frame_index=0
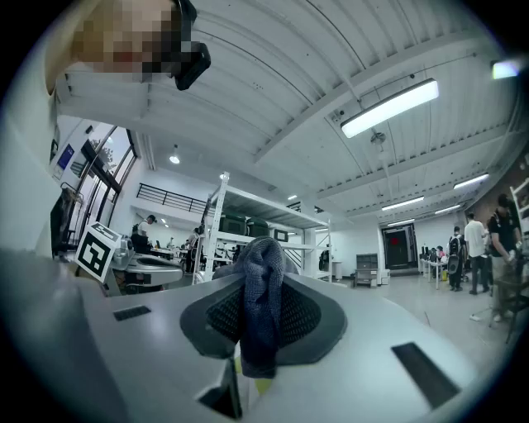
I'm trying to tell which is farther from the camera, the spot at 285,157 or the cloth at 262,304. spot at 285,157
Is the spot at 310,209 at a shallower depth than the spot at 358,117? no
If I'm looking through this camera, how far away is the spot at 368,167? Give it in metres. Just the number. 1.96
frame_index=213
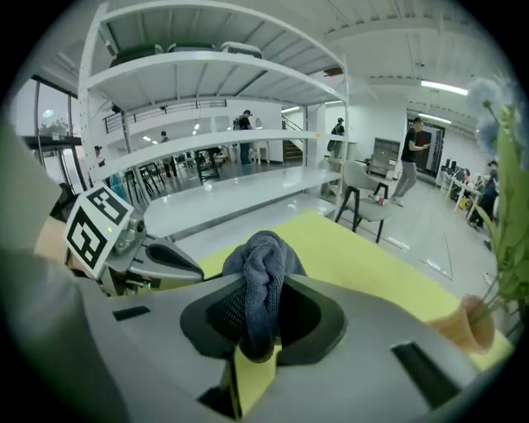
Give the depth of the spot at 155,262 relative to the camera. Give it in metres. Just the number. 0.13
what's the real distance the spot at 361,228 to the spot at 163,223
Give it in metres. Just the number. 1.90
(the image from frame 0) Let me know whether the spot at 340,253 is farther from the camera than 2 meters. yes
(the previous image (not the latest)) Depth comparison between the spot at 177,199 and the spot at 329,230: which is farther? spot at 177,199
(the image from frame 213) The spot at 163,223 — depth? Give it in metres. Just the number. 0.58
